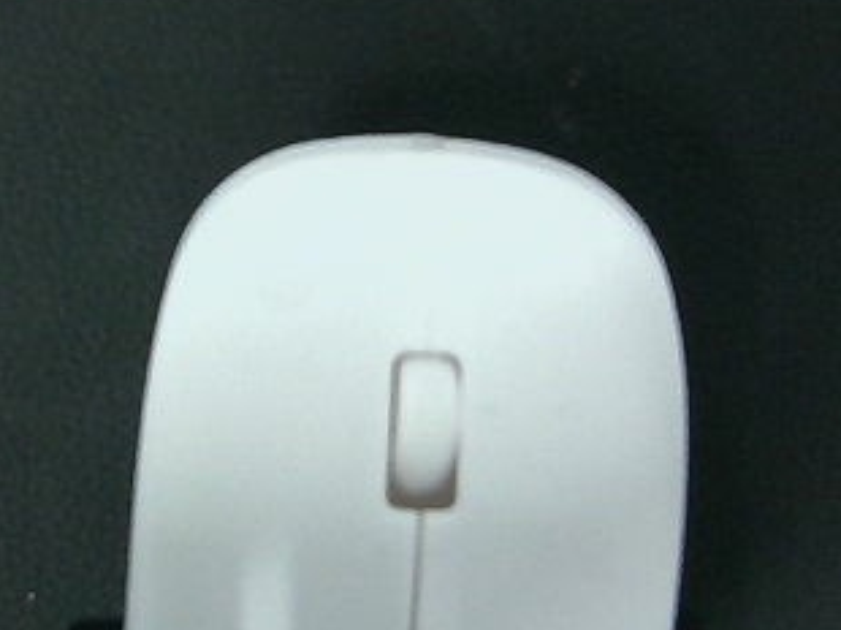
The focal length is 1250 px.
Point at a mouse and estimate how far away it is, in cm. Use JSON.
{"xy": [413, 479], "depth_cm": 12.9}
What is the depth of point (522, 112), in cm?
15.5
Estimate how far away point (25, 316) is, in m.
0.16
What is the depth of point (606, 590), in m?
0.13
